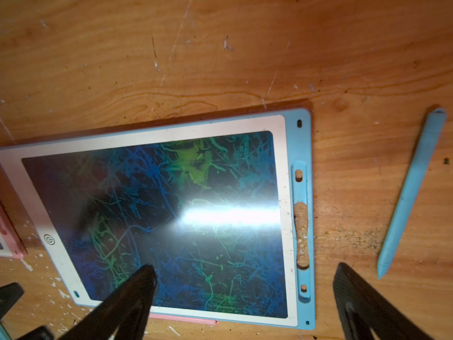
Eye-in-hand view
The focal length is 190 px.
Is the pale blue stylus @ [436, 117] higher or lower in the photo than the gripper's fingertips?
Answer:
Higher.
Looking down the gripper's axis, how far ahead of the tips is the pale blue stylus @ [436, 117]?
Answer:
4.8 centimeters.
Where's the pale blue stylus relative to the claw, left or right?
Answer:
Right.
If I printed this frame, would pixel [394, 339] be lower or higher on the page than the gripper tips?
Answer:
Lower.
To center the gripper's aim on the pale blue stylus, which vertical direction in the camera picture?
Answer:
Up.
